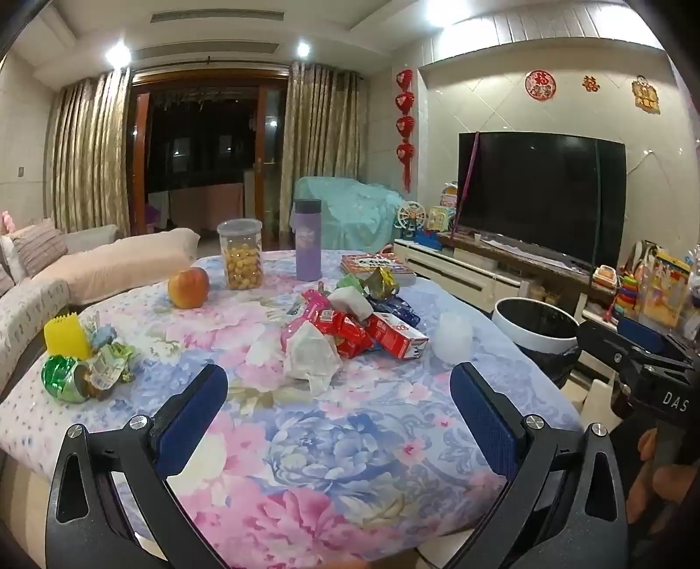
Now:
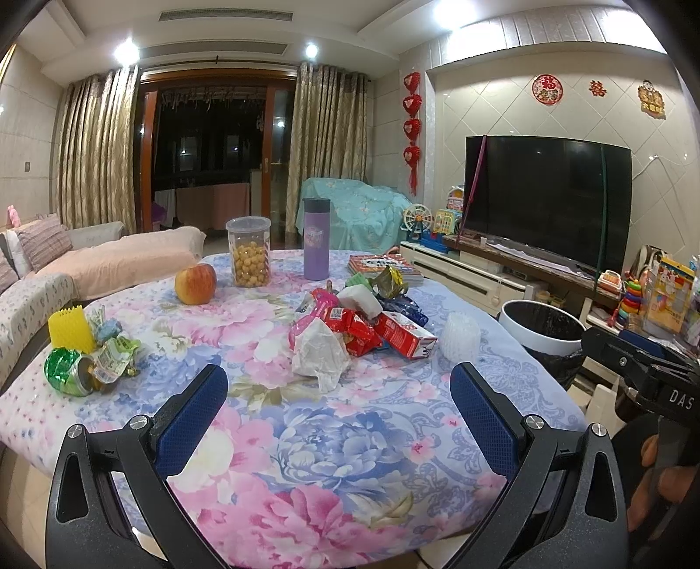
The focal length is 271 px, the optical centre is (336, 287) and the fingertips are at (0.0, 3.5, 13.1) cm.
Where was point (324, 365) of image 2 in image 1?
[315, 368]
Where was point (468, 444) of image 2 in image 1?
[460, 445]
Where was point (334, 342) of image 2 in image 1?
[325, 345]
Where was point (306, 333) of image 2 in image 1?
[297, 336]
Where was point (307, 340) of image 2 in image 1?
[298, 343]
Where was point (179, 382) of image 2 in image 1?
[173, 387]
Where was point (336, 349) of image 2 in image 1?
[327, 351]
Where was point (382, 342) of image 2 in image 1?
[373, 343]
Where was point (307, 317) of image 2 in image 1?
[298, 319]
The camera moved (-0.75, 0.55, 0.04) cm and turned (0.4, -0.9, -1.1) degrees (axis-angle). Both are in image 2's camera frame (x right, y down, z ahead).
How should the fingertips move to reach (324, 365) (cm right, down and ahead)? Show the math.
In image 1: (315, 368)
Lens distortion: small
With the camera's turn undone = (315, 368) rotated by (-0.4, 0.9, 1.1) degrees = (318, 370)
Parallax in x = 318 - 324 = -6 px, too small to triangulate
Depth by eye ~ 30.3 cm
Right of the camera ~ -1.4 cm
Down from the camera ~ 9.0 cm
Offset = (right, down, depth) - fingertips = (-1.4, 9.0, 30.3) - (0.0, 3.5, 13.1) = (-1.4, 5.5, 17.2) cm
If I closed now, would that point be between the fingertips? no
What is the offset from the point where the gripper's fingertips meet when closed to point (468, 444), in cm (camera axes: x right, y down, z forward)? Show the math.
In image 1: (460, 445)
Lens distortion: too large to triangulate
Depth by eye ~ 21.2 cm
Right of the camera ~ 13.1 cm
Down from the camera ~ 15.6 cm
Offset = (right, down, depth) - fingertips = (13.1, 15.6, 21.2) - (0.0, 3.5, 13.1) = (13.1, 12.1, 8.1) cm
If I closed now, would that point be between the fingertips? no
